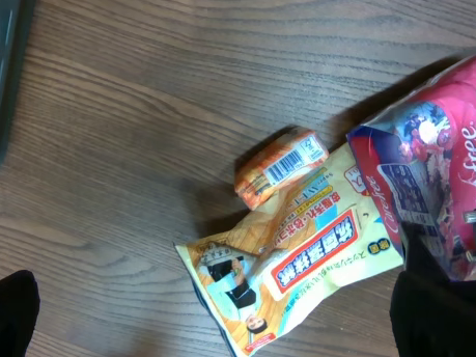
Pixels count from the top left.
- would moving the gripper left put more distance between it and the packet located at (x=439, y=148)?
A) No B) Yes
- B
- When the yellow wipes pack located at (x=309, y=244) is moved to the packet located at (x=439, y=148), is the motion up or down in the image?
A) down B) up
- B
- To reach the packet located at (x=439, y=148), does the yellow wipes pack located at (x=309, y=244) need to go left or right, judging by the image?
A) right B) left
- A
